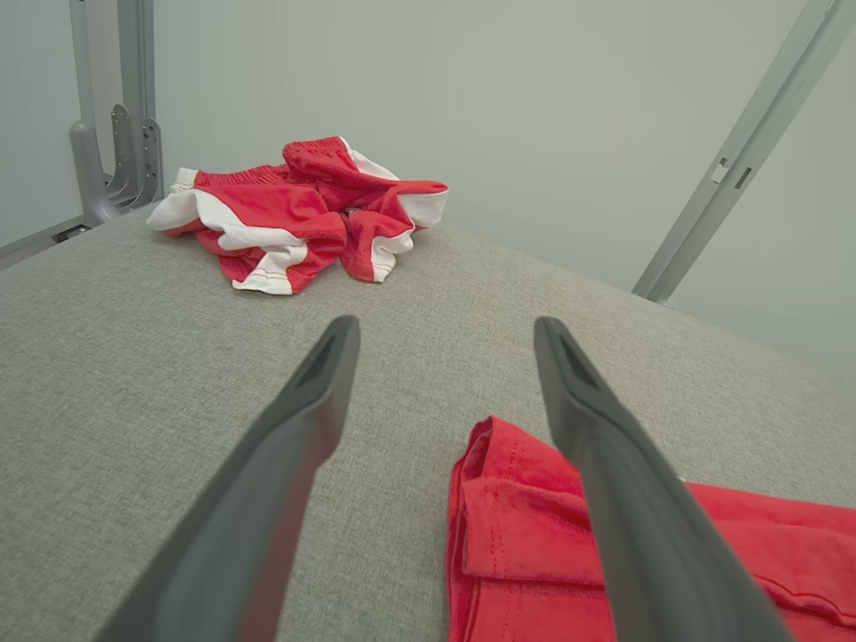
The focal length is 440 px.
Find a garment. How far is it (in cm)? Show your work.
Pixel: (296, 215)
Edges: (170, 235), (446, 197)
Apparent span = √((446 − 170)² + (235 − 197)²) = 279 px
Physical span ≈ 21.1 cm
Depth = focal length × physical span ÷ apparent span = 440 × 21.1 ÷ 279 = 33.3 cm
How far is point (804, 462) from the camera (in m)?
0.30
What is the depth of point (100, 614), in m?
0.14
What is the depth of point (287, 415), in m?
0.08
